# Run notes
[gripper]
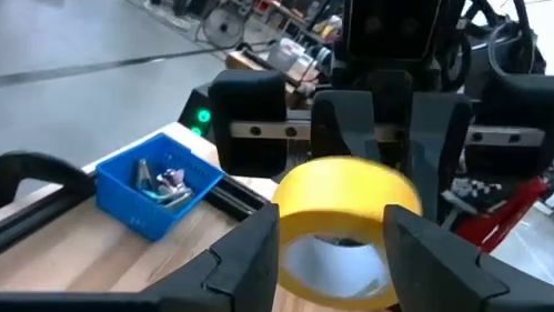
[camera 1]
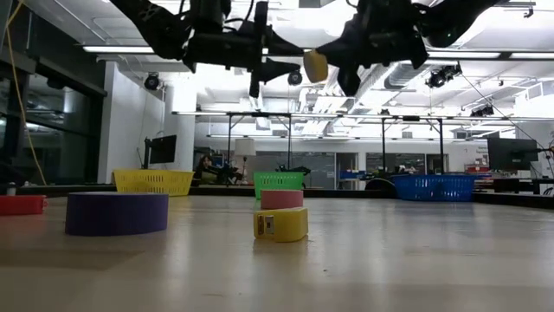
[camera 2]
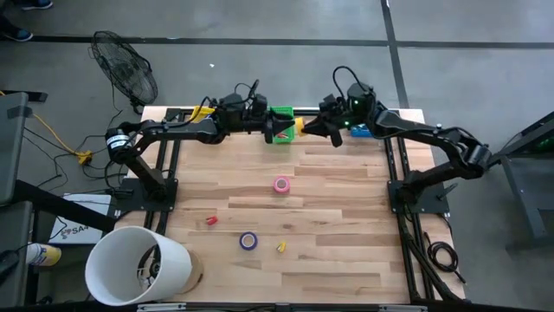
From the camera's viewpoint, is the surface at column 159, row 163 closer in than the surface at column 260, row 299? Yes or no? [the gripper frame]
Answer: no
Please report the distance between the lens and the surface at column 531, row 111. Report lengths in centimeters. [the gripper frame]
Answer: roughly 18.4 cm
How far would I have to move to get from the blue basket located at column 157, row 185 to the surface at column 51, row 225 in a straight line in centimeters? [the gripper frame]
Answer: roughly 13.8 cm
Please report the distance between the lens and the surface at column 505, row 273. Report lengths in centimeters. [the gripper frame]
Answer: roughly 6.3 cm
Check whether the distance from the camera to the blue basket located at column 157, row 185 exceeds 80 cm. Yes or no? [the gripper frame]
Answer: no
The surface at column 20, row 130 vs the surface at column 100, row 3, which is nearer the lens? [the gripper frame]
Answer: the surface at column 20, row 130
